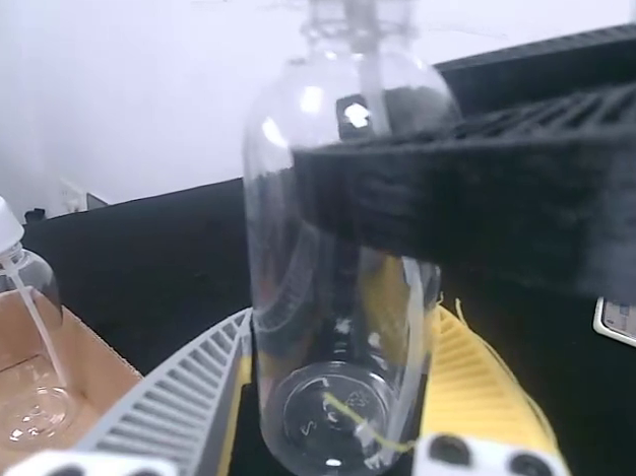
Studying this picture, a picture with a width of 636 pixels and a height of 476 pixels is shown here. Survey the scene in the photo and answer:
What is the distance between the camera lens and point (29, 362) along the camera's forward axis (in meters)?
0.21

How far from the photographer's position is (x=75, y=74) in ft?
4.13

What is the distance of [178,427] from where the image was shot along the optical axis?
0.271 feet

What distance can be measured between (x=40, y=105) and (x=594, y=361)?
62.43 inches

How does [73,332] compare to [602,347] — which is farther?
[602,347]

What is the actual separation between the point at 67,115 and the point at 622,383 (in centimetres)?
147.2

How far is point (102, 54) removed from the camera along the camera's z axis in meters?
1.16

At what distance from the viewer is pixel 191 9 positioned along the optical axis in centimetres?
94.5

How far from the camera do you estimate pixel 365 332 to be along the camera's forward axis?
10.8 centimetres

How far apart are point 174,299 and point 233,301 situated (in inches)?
1.84

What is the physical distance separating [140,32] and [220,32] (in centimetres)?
25.3

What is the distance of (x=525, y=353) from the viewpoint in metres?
0.36

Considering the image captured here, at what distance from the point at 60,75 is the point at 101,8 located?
1.015 feet

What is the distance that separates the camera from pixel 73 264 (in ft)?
1.32

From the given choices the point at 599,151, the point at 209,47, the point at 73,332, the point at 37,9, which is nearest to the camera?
the point at 599,151

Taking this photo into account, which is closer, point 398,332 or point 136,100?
point 398,332

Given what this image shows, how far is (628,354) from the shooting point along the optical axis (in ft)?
1.23

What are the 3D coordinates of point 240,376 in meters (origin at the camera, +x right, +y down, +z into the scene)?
(-0.018, 0.032, 0.106)

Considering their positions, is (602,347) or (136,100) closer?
(602,347)

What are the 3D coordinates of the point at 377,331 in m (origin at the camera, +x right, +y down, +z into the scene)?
(0.014, 0.022, 0.107)

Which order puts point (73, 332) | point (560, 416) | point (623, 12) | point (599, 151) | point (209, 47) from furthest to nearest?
point (209, 47), point (623, 12), point (560, 416), point (73, 332), point (599, 151)

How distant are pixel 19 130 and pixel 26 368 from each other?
160.5cm

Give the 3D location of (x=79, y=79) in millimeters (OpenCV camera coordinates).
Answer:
(-657, -437, 1259)
